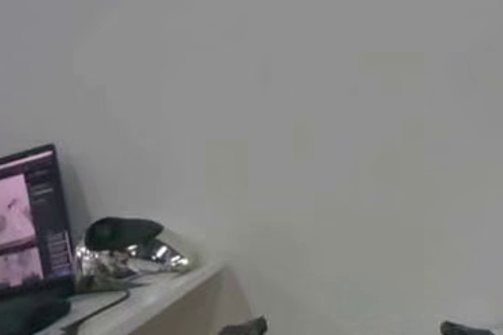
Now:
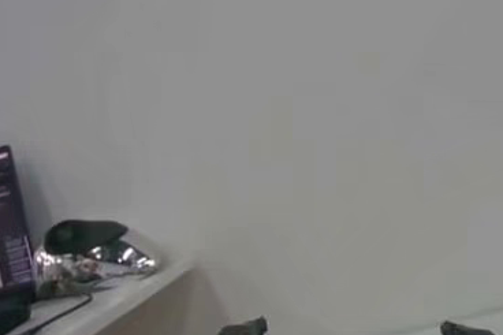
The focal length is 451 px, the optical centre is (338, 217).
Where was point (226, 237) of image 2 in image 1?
[257, 239]
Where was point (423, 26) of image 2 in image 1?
[459, 36]
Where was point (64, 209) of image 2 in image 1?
[104, 207]
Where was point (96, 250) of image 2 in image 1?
[132, 248]
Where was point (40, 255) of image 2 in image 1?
[80, 250]
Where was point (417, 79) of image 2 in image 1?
[452, 89]
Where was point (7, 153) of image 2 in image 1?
[51, 151]
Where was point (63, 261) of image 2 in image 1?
[101, 257]
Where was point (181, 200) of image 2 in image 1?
[214, 201]
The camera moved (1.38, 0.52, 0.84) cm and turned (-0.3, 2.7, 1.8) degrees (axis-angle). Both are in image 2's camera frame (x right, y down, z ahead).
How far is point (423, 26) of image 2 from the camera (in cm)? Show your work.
Match in image 1: (459, 36)
Lens distortion: small
Corrected for the turn = (459, 36) rotated by (0.3, -2.7, -1.8) degrees = (431, 32)
Parallax in x = 431 - 423 = 8 px, too small to triangulate
Depth by eye ~ 65.4 cm
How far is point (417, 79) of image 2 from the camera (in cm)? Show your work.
Match in image 1: (452, 89)
Lens distortion: small
Corrected for the turn = (452, 89) rotated by (0.3, -2.7, -1.8) degrees = (426, 85)
Parallax in x = 426 - 417 = 9 px, too small to triangulate
Depth by eye ~ 66.6 cm
